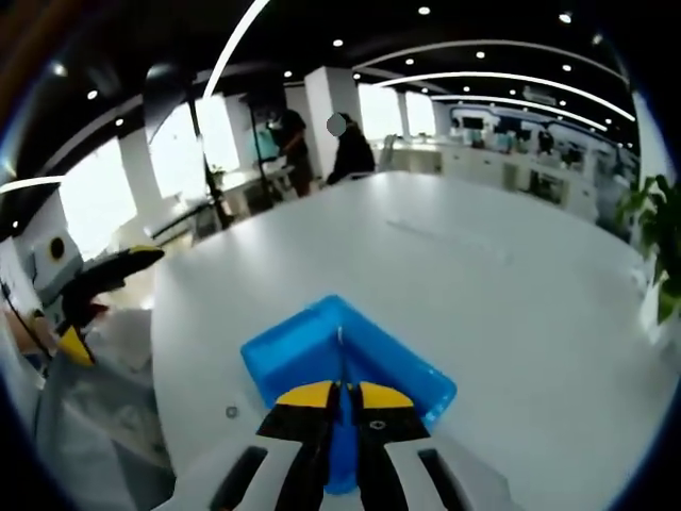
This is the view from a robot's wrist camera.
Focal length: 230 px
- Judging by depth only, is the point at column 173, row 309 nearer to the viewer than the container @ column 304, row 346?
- no
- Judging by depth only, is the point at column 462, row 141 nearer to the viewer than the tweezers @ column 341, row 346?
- no
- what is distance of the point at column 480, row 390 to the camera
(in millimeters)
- 176 millimeters
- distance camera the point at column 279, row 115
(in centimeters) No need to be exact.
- 151 centimeters
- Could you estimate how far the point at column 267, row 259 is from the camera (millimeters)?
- 466 millimeters
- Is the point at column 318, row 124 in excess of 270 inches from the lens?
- no
